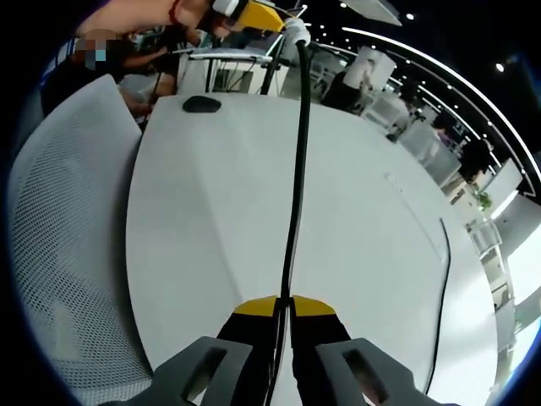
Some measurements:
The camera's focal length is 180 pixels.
What's the z-distance of the spot at pixel (344, 82) from the camera in m? Around 2.588 metres.
Find the depth of the spot at pixel (206, 85). [m] About 1.163 metres from the camera.
Compare the depth of the spot at pixel (248, 158) and the spot at pixel (270, 72). Which is farther? The spot at pixel (270, 72), it's more distant.
Which of the spot at pixel (405, 336) or the spot at pixel (427, 258) is the shorter distance from the camera? The closer one is the spot at pixel (405, 336).
distance camera the spot at pixel (275, 271)
[m] It's about 0.192 metres away.
Please compute the straight-line distance between the spot at pixel (206, 85) and the spot at pixel (270, 72). [m] ~0.957 metres
